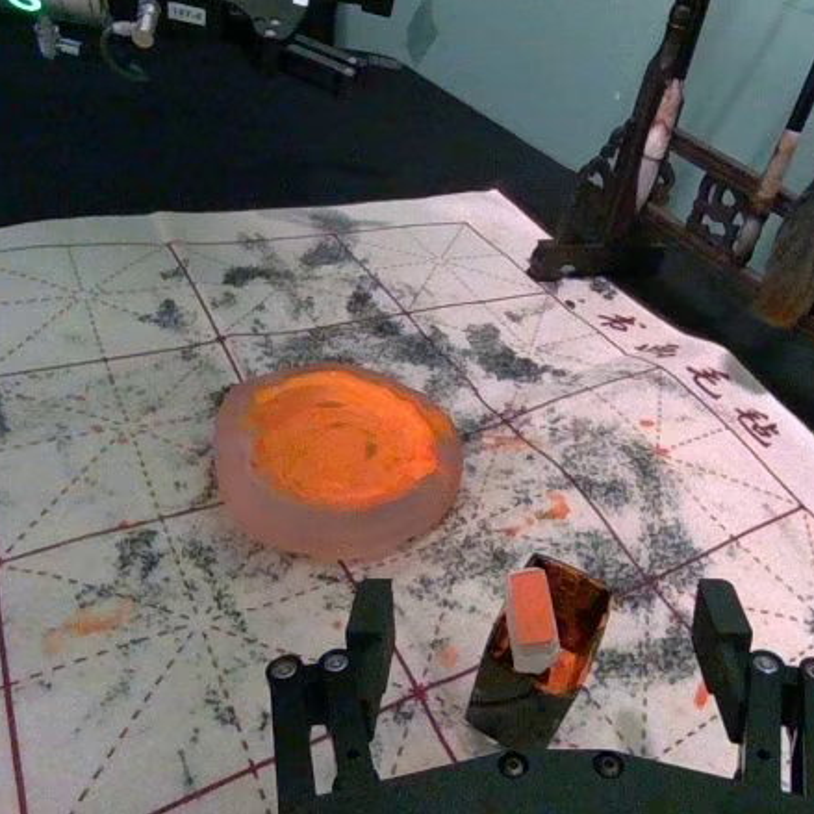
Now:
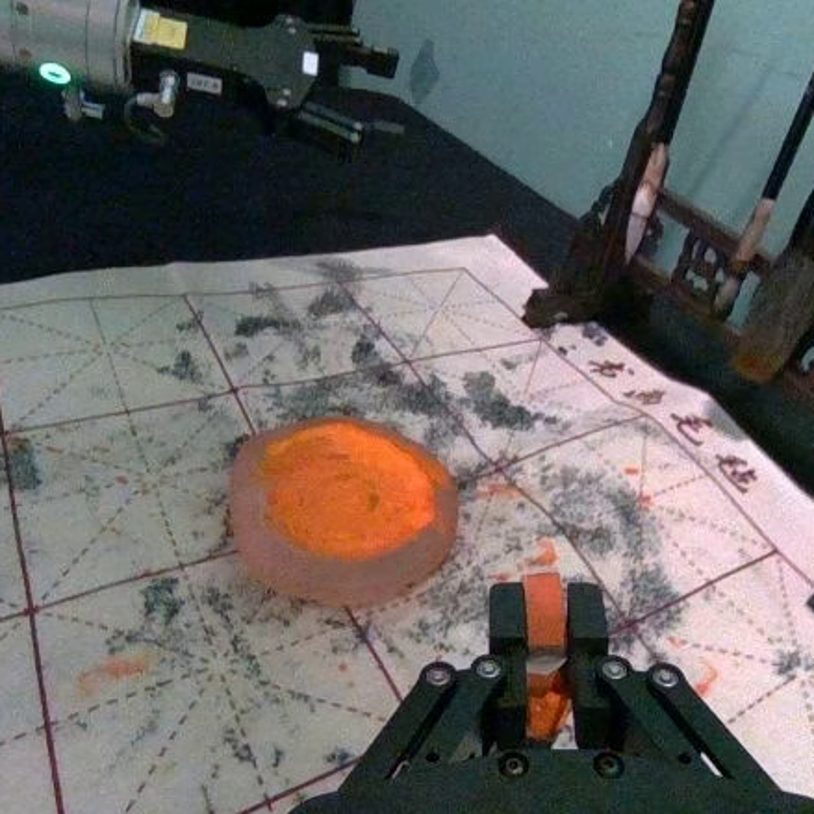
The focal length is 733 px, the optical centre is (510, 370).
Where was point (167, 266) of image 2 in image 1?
[151, 215]
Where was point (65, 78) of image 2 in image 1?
[36, 5]
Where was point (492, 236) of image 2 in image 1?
[494, 191]
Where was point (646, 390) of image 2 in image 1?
[659, 344]
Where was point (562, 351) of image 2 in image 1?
[570, 304]
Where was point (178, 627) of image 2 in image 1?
[156, 582]
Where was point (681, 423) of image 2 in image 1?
[697, 376]
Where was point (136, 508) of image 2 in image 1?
[112, 458]
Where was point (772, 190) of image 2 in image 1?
[797, 121]
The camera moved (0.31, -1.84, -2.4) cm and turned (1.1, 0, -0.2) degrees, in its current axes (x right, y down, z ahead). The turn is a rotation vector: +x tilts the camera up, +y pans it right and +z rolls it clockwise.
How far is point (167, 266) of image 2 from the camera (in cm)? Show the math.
In image 1: (151, 215)
Lens distortion: small
Without the rotation = (151, 215) rotated by (-1.1, 0, 0.2) degrees = (153, 228)
Parallax in y = 228 - 266 = -38 px
Pixels from centre = 228 - 370 = -142 px
Depth = (focal length × move down - pixels from centre × move ahead) / parallax = (733 × (-1.84) - (-142) × (-2.4)) / (-38) = (-1348.72 - 340.8) / (-38) = -1689.52 / (-38) = 44.5 cm
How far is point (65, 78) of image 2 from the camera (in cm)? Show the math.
In image 1: (36, 5)
Lens distortion: small
Without the rotation = (36, 5) rotated by (-1.1, 0, 0.2) degrees = (42, 21)
Parallax in y = 21 - 78 = -57 px
Pixels from centre = 21 - 370 = -349 px
Depth = (focal length × move down - pixels from centre × move ahead) / parallax = (733 × (-1.84) - (-349) × (-2.4)) / (-57) = (-1348.72 - 837.6) / (-57) = -2186.32 / (-57) = 38.4 cm
